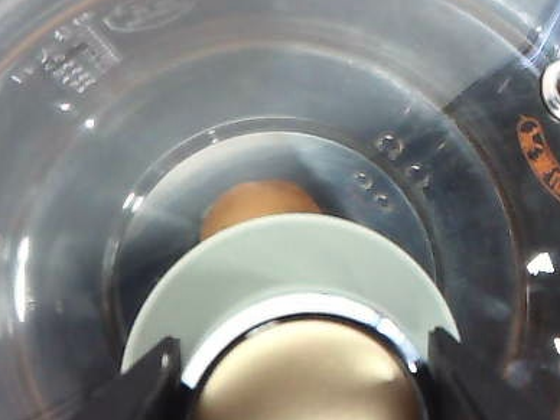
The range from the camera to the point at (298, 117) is 26 centimetres.
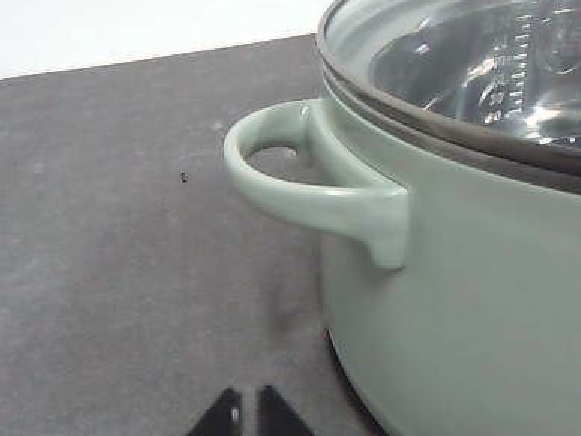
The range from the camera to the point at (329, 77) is 22 centimetres.
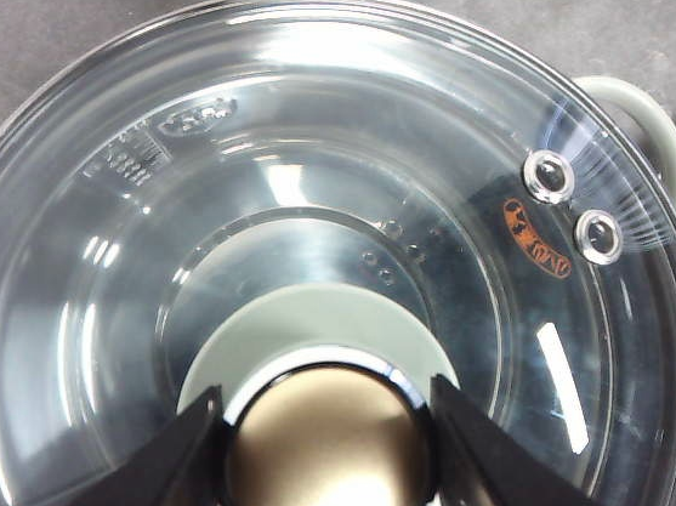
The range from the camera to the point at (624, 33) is 33 centimetres.
